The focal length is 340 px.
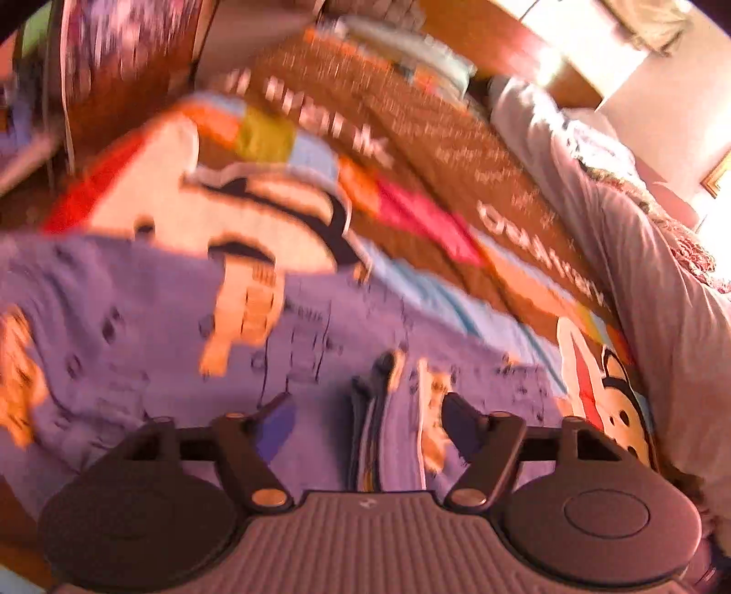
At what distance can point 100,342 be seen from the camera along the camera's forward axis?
4.84 inches

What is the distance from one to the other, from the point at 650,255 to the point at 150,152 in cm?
88.5

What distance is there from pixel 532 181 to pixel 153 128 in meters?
0.976

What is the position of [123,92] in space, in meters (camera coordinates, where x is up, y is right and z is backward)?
(0.550, -0.598, -0.521)

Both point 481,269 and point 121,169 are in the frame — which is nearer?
point 121,169

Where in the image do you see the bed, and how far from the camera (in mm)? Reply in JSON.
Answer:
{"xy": [457, 160], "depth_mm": 622}

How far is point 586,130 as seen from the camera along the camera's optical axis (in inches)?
43.43

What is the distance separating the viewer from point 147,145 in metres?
0.218

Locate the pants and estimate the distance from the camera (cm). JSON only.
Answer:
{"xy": [137, 329], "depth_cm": 14.3}

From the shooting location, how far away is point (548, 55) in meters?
1.214

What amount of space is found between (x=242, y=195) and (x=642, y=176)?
179.6cm

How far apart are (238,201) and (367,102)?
0.462m

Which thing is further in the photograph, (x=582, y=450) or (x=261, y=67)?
(x=261, y=67)

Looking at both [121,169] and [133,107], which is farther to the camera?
[133,107]

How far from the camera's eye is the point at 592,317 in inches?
21.75

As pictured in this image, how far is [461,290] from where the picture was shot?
0.353 m

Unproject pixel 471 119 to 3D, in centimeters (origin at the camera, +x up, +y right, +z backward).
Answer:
(68.2, 35.3, -98.8)

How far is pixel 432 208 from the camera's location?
0.433m

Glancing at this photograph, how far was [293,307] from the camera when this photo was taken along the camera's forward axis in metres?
0.209
